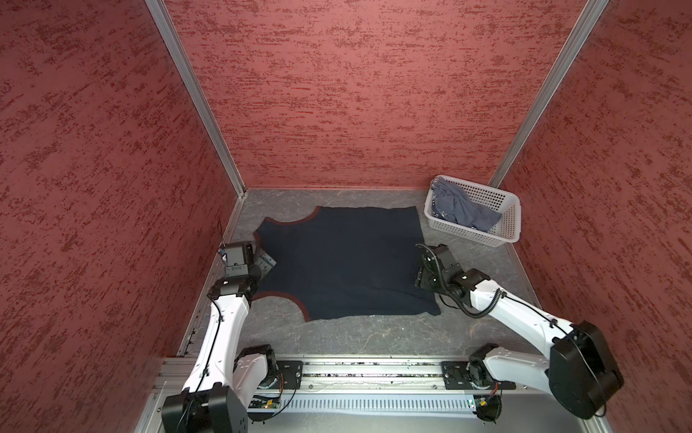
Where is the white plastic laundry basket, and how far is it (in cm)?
(474, 211), 109.3 cm
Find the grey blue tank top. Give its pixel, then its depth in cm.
(449, 202), 103.7 cm
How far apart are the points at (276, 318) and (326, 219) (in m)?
0.435
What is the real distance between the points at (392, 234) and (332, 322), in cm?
42.0
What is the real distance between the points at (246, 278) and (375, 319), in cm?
46.5
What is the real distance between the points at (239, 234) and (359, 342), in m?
0.645
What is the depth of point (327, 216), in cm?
112.4
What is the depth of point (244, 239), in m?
1.060
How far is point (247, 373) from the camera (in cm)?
55.8
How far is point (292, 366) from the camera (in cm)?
76.4
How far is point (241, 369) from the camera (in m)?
0.577
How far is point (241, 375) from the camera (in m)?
0.548
